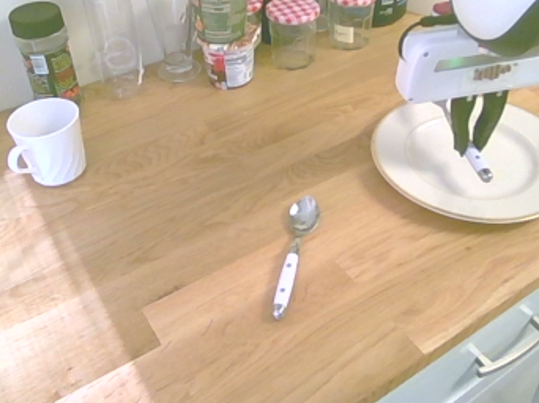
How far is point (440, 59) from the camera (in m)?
0.642
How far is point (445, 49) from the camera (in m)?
0.632
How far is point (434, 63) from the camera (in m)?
0.644
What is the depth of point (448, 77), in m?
0.656
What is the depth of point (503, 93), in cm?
69.4
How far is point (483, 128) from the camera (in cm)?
72.1
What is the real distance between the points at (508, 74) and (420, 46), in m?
0.115
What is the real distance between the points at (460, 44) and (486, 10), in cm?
16.1
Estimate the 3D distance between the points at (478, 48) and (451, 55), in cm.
2.8
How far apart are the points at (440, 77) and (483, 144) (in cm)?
13.1
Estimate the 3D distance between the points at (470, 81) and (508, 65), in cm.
4.3
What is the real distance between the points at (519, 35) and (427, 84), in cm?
19.2
